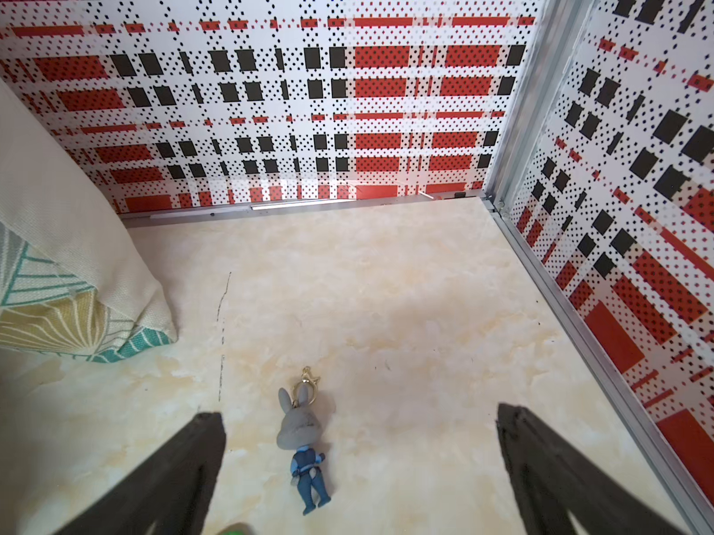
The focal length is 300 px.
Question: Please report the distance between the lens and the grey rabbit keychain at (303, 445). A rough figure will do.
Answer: Roughly 0.23 meters.

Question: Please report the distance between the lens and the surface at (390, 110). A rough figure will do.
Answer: Roughly 0.42 meters.

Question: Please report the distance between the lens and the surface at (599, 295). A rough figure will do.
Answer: Roughly 0.36 meters.

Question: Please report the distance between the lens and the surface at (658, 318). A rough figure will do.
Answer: Roughly 0.29 meters.

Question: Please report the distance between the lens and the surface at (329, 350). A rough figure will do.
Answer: Roughly 0.31 meters.

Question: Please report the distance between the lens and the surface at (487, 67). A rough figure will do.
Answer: Roughly 0.39 meters.

